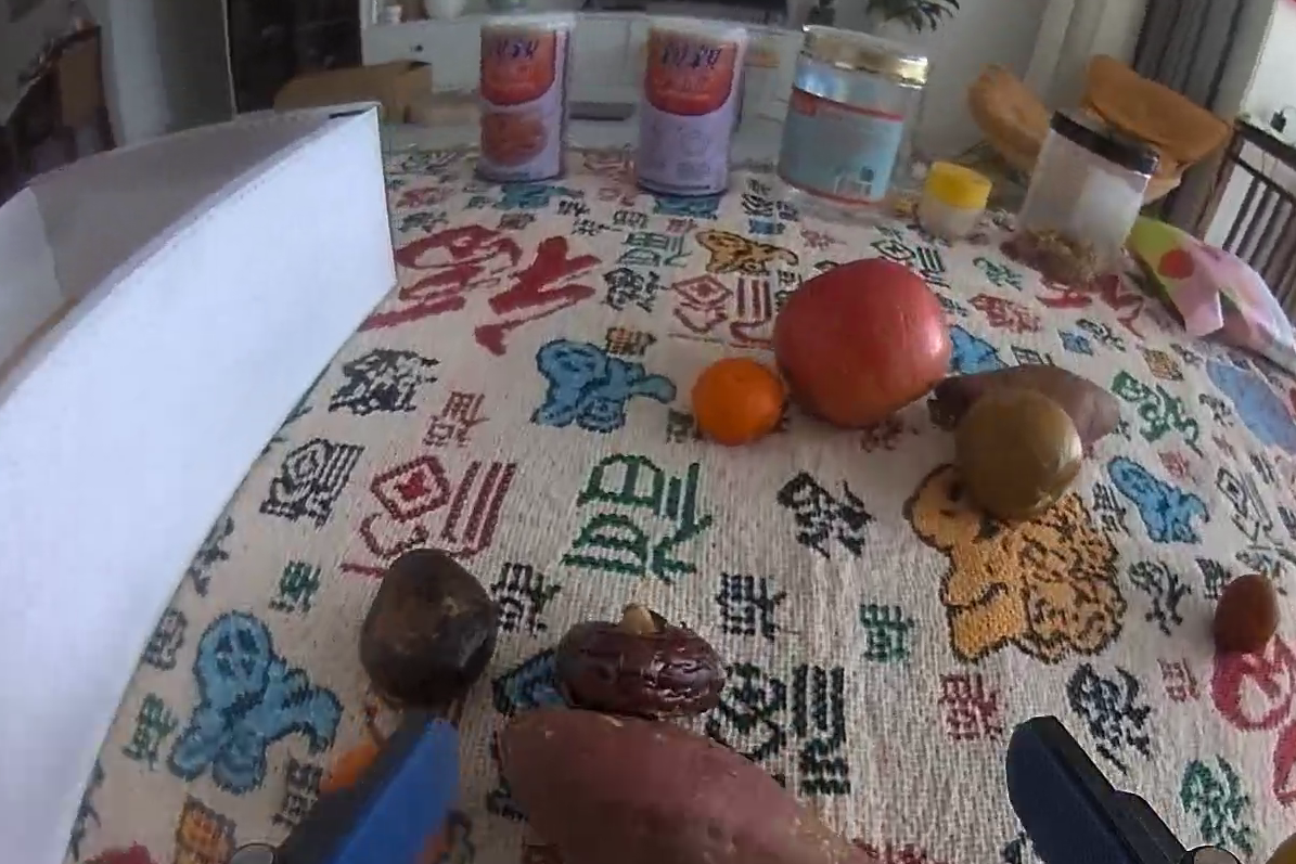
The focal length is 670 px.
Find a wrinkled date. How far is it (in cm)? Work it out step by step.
Location: (636, 668)
Edges: (557, 650), (725, 675)
Size in pixels = √((725 - 557)² + (675 - 650)²) = 170 px
Actual size ≈ 4.0 cm
Distance from the camera = focal length × actual size / size in pixels = 670 × 4.0 / 170 = 15.8 cm
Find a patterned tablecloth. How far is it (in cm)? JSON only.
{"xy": [1006, 570], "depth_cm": 22.6}
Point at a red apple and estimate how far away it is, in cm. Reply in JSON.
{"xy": [863, 342], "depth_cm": 22.8}
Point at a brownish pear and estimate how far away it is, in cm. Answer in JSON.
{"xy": [1019, 453], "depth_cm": 22.0}
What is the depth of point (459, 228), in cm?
35.1
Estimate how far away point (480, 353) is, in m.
0.272
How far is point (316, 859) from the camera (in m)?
0.066
